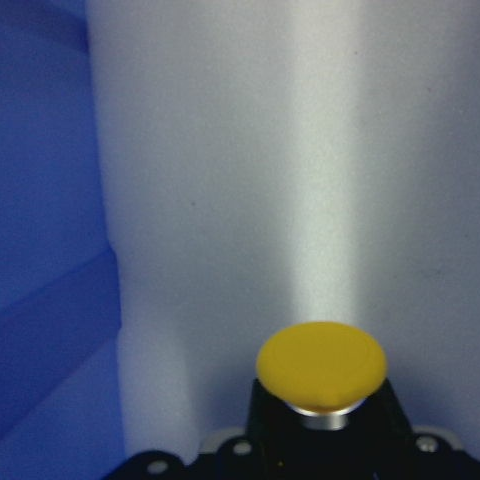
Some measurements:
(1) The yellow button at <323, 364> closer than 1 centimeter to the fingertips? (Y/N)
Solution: N
